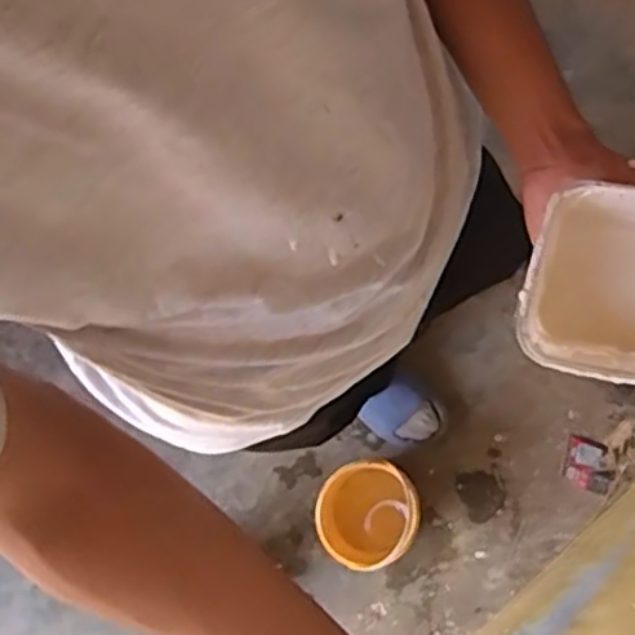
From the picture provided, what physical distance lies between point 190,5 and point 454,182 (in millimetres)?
301

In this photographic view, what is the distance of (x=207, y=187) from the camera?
31.9 cm

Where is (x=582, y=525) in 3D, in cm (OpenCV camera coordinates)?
(45.7, 35.3, 135.1)

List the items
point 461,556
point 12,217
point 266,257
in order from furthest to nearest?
point 461,556 → point 266,257 → point 12,217

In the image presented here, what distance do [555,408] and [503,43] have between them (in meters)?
1.022

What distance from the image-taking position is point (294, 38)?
0.975 ft

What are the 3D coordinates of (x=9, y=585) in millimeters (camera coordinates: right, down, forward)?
(-494, 433, 1466)

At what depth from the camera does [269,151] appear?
32.7cm

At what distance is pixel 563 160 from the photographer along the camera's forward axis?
0.492m

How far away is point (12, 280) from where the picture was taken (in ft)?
0.920

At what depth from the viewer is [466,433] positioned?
141.2 cm

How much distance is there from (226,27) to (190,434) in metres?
0.358

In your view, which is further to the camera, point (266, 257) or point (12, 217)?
point (266, 257)

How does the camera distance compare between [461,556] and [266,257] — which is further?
[461,556]

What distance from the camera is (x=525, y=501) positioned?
137.4cm

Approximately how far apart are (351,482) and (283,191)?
1103 millimetres

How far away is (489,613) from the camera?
1.353 metres

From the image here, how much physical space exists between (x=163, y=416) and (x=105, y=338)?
0.120 metres

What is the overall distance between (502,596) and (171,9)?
1.293 m

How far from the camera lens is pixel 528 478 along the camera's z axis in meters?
1.380

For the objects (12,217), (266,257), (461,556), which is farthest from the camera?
(461,556)

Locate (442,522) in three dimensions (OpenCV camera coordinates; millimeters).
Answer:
(222, 347, 1398)
